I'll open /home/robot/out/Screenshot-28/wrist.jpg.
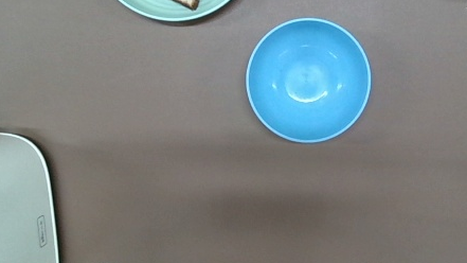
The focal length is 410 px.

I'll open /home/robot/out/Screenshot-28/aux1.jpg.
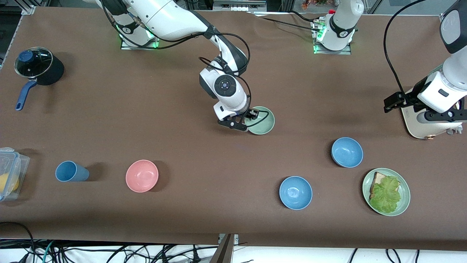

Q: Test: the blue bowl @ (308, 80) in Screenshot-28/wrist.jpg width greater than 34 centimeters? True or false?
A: false
